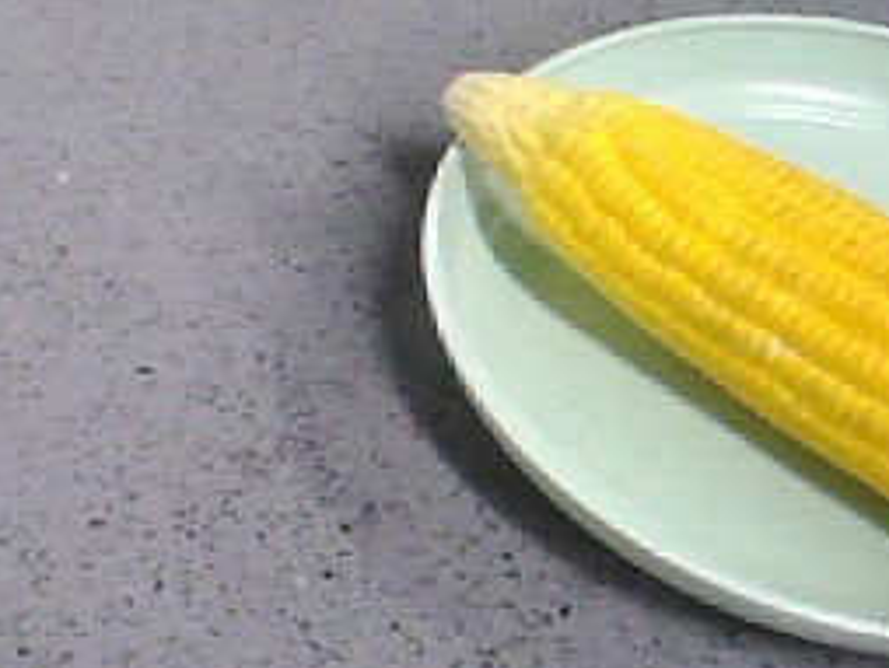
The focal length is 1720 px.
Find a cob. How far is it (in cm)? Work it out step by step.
Position in the image: (883, 347)
Endpoints: (763, 418), (887, 219)
Apparent span = √((887 − 763)² + (418 − 219)²) = 234 px
Physical span ≈ 4.8 cm
Distance from the camera = focal length × physical span ÷ apparent span = 1720 × 4.8 ÷ 234 = 35.3 cm
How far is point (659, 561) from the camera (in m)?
0.327
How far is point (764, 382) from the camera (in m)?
0.359
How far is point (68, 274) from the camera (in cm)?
40.4
